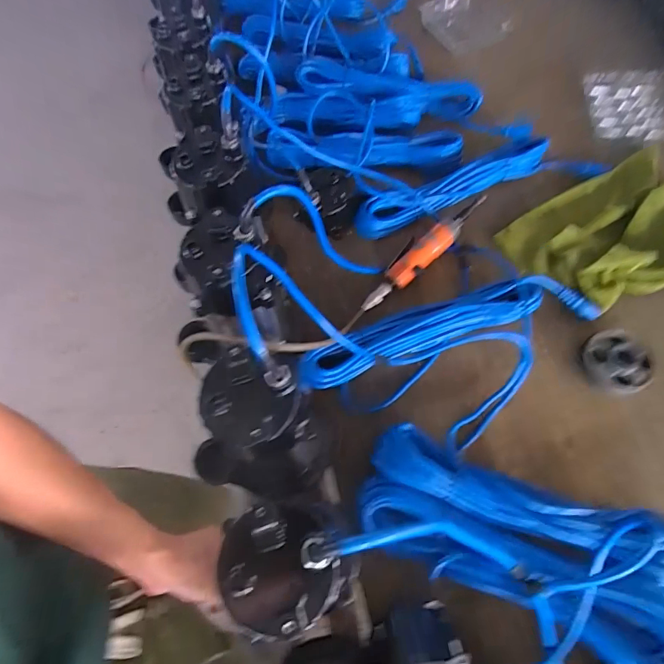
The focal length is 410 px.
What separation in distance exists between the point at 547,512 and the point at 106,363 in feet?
5.533

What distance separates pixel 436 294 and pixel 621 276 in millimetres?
274

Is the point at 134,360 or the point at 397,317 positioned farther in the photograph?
the point at 134,360

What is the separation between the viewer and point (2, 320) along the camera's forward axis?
1942mm

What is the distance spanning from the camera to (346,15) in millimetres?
993

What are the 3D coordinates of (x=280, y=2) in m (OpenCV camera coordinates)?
(-0.107, -0.682, 0.852)

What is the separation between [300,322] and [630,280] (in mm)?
507

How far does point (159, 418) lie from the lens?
1417mm

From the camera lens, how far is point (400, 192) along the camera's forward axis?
0.681 meters

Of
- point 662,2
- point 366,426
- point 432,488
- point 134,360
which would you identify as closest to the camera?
point 432,488

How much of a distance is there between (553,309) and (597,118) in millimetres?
491

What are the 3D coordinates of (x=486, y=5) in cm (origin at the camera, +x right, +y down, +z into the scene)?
(39.2, -82.8, 104.5)

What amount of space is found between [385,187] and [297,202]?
0.485 ft

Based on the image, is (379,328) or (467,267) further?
(467,267)

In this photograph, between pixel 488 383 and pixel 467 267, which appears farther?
pixel 467 267

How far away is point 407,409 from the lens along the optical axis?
22.54 inches

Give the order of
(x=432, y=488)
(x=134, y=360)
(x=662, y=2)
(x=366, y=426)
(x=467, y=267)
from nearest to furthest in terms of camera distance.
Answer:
(x=432, y=488) → (x=366, y=426) → (x=467, y=267) → (x=662, y=2) → (x=134, y=360)

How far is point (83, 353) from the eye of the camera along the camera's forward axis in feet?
5.732

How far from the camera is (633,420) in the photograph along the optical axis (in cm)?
54.4

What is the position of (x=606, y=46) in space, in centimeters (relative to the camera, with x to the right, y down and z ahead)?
(70.8, -73.6, 106.1)

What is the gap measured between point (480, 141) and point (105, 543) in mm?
797

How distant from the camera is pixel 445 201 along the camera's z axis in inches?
27.24

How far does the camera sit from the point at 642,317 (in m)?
0.688
